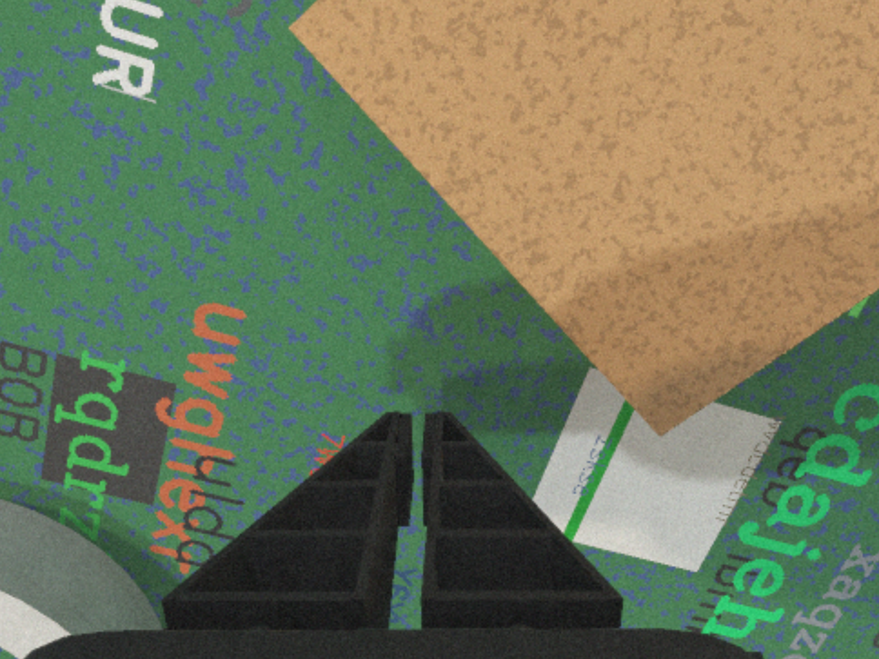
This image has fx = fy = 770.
lateral and vertical TCP move to the roll of tape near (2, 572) ... 4 inches to the left and 1 inch down
lateral and vertical TCP move to the box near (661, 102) ... 2 inches to the right and 3 inches up
lateral and vertical TCP move to pixel (182, 13) ... 2 inches to the left and 3 inches up
